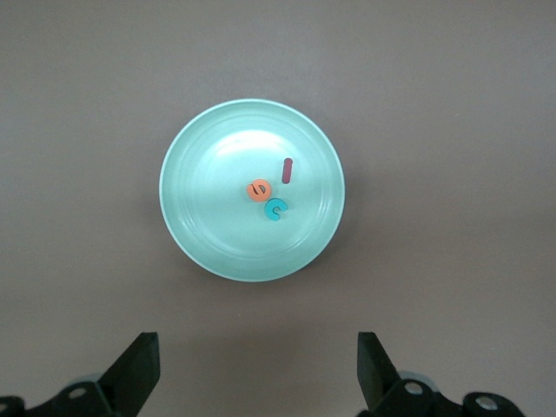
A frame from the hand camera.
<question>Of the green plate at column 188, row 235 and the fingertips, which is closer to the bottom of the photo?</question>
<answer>the fingertips</answer>
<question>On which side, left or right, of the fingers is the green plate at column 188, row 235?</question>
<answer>left</answer>
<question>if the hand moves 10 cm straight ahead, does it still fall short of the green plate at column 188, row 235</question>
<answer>yes</answer>
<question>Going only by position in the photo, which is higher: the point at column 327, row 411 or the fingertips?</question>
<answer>the fingertips</answer>
